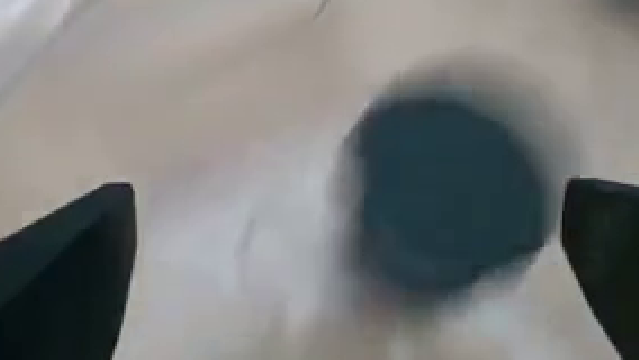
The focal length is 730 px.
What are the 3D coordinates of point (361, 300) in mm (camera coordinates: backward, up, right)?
(-249, -39, 13)

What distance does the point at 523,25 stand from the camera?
0.265 meters

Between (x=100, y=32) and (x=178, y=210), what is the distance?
7.6 cm

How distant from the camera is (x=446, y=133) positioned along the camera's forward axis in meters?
0.154

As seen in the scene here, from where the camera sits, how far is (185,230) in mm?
255

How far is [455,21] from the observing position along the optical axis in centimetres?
26.7

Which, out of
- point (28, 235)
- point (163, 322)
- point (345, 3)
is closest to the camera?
point (28, 235)

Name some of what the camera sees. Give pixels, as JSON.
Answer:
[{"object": "dark cylinder", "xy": [446, 190]}]

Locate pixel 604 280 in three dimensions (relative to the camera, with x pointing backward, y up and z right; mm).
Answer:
(-100, -13, 38)

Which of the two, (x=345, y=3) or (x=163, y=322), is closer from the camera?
(x=163, y=322)

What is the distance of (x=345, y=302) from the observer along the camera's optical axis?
0.249 metres

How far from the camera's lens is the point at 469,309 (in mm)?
247

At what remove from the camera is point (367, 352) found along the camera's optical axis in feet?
0.805

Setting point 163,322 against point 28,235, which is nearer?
point 28,235

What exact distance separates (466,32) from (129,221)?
7.40 inches

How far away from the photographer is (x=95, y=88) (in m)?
0.267

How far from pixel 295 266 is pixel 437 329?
5.0cm

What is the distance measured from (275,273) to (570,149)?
4.32 inches
